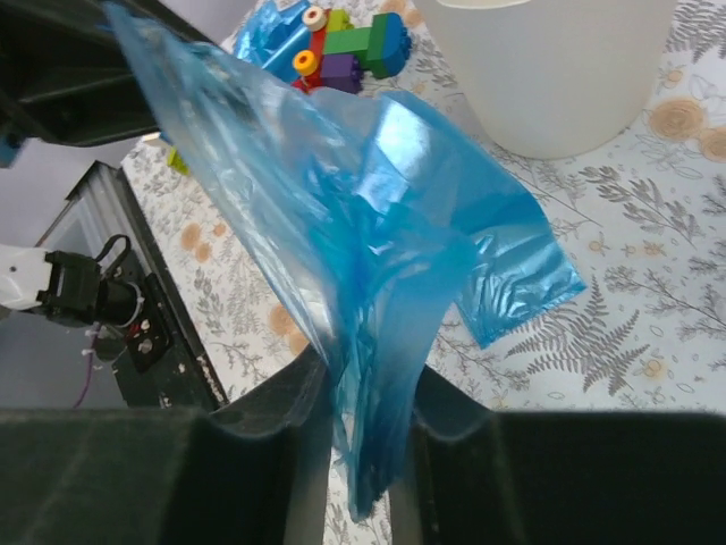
Note to self: check how much farther the spot at (43,246) is from the camera than the spot at (675,378). (Unit: inches) A rough figure will do.
19
Less than 10 inches from the camera: is that where the spot at (75,52) is?
yep
distance camera the spot at (148,28)
(Unit: inches) A rough figure will do.
5
The spot at (165,262) is how far from the camera (inches)? A rough figure will do.
25
From this vantage point, how far off is the spot at (210,311) (inches)? A rough figure will do.
22
